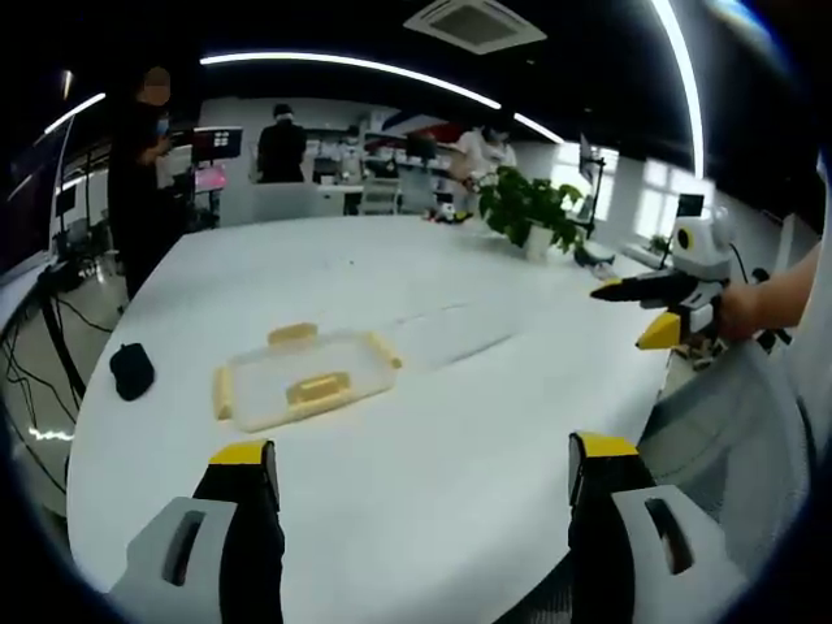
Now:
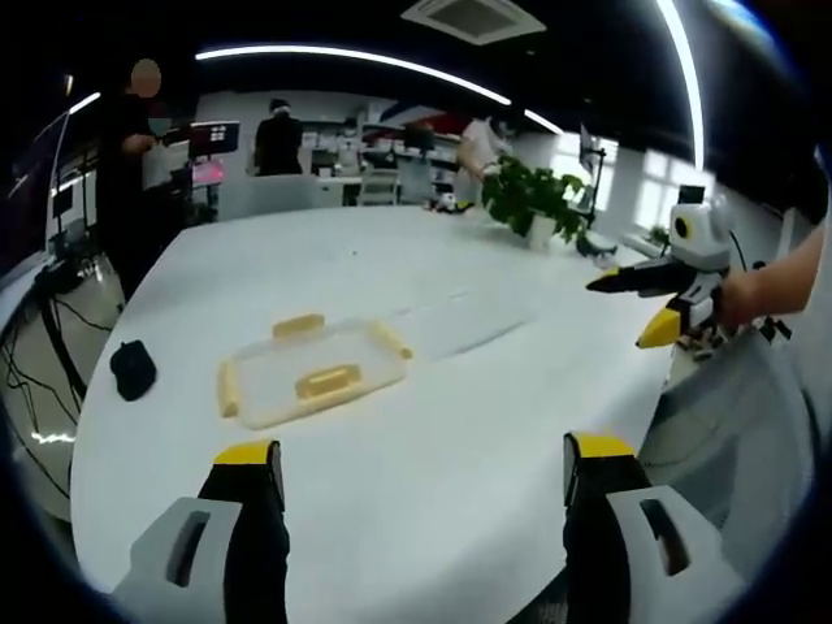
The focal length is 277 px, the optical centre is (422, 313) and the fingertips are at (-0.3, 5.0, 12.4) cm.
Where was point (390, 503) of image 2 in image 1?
[378, 507]
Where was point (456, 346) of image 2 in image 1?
[449, 356]
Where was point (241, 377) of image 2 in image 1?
[236, 382]
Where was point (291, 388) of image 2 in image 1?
[283, 393]
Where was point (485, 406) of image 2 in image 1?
[477, 415]
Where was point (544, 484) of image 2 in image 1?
[540, 492]
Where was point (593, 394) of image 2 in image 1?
[590, 403]
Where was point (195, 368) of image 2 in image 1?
[192, 372]
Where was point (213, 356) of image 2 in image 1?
[210, 361]
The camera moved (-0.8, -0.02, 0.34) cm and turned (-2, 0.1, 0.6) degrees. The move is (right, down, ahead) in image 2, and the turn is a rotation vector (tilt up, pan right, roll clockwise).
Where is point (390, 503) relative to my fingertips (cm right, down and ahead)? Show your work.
Match in image 1: (378, 507)
Lens distortion: too large to triangulate
Depth ≈ 15.8 cm
Right of the camera ≈ -2.2 cm
Down from the camera ≈ 13.2 cm
Offset = (right, down, depth) - fingertips = (-2.2, 13.2, 15.8) - (-0.3, 5.0, 12.4) = (-1.9, 8.2, 3.4) cm
Between the fingers? no
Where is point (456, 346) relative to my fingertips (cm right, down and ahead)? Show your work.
Match in image 1: (449, 356)
Lens distortion: small
Without the rotation = (449, 356) rotated by (2, -0.1, -0.6) degrees = (449, 346)
Parallax in x = 449 - 456 = -7 px, too small to triangulate
Depth ≈ 32.9 cm
Right of the camera = (x - centre x) * depth / focal length = (456 - 422) * 32.9 / 277 = 4.0 cm
Down from the camera = (y - centre y) * depth / focal length = (346 - 313) * 32.9 / 277 = 3.9 cm
Offset = (right, down, depth) - fingertips = (4.0, 3.9, 32.9) - (-0.3, 5.0, 12.4) = (4.3, -1.1, 20.5) cm
Between the fingers? no
